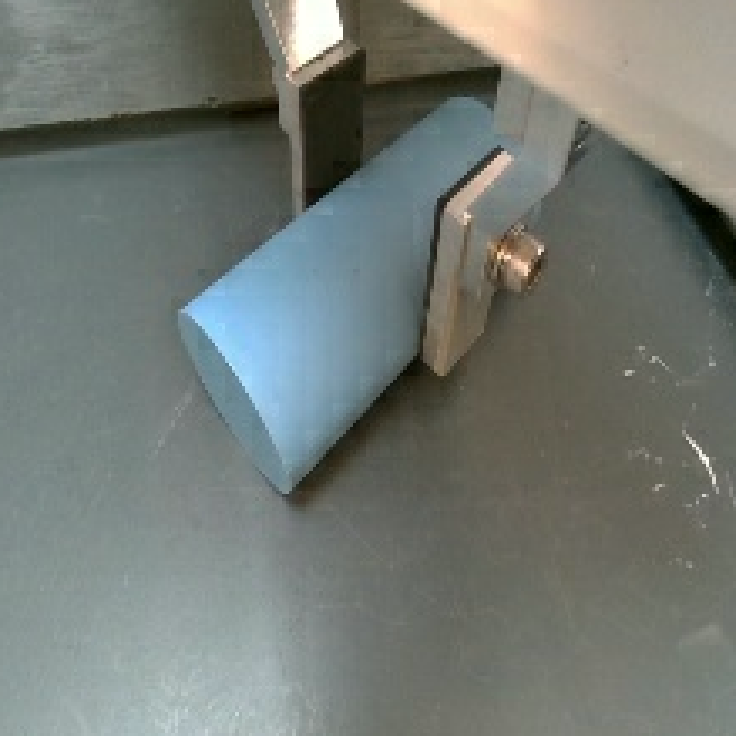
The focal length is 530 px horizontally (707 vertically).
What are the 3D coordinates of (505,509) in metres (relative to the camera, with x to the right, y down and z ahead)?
(0.034, 0.026, 0.132)

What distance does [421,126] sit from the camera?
15.2 cm

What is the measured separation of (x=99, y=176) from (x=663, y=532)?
0.624 ft

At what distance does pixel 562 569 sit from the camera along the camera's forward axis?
0.412ft

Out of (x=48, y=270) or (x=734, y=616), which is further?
(x=48, y=270)

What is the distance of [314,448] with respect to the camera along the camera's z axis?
120 millimetres

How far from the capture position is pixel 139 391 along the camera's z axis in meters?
0.140

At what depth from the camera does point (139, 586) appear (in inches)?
4.60

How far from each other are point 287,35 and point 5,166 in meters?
0.120

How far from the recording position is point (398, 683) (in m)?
0.111

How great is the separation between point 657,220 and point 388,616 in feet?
0.465

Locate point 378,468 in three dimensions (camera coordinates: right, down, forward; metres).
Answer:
(0.002, 0.019, 0.135)

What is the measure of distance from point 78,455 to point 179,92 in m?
0.105

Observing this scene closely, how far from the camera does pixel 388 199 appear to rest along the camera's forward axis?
134 millimetres

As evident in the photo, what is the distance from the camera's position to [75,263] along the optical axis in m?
0.159

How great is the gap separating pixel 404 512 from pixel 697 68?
3.66 inches

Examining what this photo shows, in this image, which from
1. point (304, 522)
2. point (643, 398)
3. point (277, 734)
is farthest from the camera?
point (643, 398)

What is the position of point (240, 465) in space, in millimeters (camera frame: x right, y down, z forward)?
(-32, 19, 132)

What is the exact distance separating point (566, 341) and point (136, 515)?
124 mm

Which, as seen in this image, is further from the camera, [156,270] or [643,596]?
[156,270]

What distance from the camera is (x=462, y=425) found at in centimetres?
14.2

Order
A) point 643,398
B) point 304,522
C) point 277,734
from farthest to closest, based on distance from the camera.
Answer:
1. point 643,398
2. point 304,522
3. point 277,734

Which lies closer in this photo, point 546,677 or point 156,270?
point 546,677
